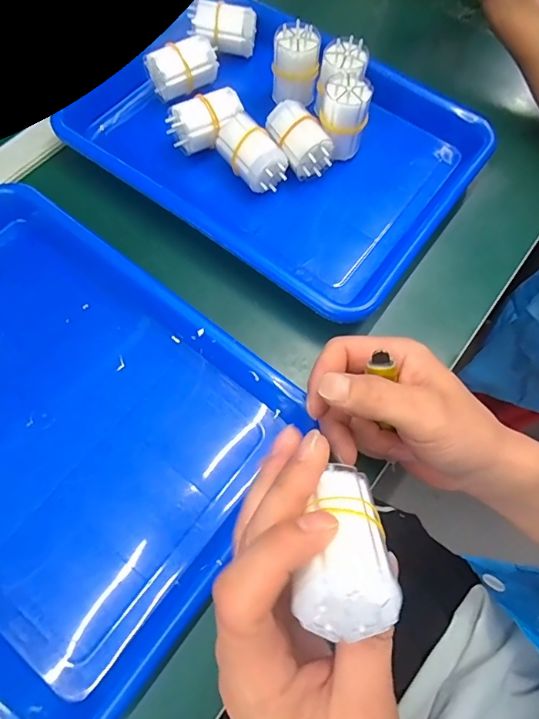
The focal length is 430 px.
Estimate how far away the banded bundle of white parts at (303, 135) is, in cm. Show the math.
Endpoints: (277, 104), (323, 172)
Real size ≈ 7.2 cm
Size in the image = sqrt((323 - 277)^2 + (172 - 104)^2) = 82 px
Depth = focal length * real size / size in the image = 430 * 7.2 / 82 = 37.8 cm
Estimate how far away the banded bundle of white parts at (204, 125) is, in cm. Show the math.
Endpoints: (167, 134), (241, 101)
Real size ≈ 7.0 cm
Size in the image = sqrt((241 - 167)^2 + (134 - 101)^2) = 81 px
Depth = focal length * real size / size in the image = 430 * 7.0 / 81 = 37.2 cm
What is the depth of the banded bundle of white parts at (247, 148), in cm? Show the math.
Endpoints: (222, 123), (276, 190)
Real size ≈ 7.3 cm
Size in the image = sqrt((276 - 222)^2 + (190 - 123)^2) = 86 px
Depth = focal length * real size / size in the image = 430 * 7.3 / 86 = 36.5 cm
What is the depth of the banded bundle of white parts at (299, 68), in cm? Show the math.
Endpoints: (299, 20), (292, 100)
Real size ≈ 7.3 cm
Size in the image = sqrt((299 - 292)^2 + (100 - 20)^2) = 80 px
Depth = focal length * real size / size in the image = 430 * 7.3 / 80 = 39.2 cm
